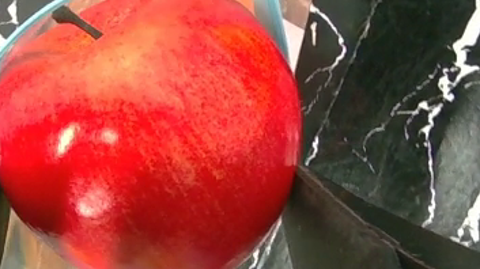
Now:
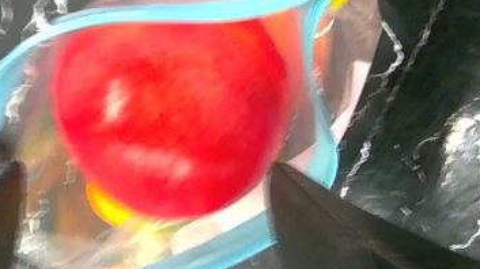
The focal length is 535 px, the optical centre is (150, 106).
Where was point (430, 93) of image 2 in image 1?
[374, 84]
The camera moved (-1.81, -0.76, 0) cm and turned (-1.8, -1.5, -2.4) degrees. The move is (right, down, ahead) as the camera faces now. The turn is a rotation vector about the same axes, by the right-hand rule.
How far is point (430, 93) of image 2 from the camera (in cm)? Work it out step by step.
Match in image 1: (374, 84)
Lens distortion: small
With the camera's turn undone = (374, 84) rotated by (1.8, 1.5, 2.4) degrees = (392, 77)
Parallax in x = 392 − 430 = -38 px
Pixels from centre = 392 − 150 = 242 px
Depth = (focal length × move right − pixels from centre × move ahead) / parallax = (535 × (-1.81) − 242 × 0) / (-38) = (-968.35 − 0) / (-38) = -968.35 / (-38) = 25.5 cm
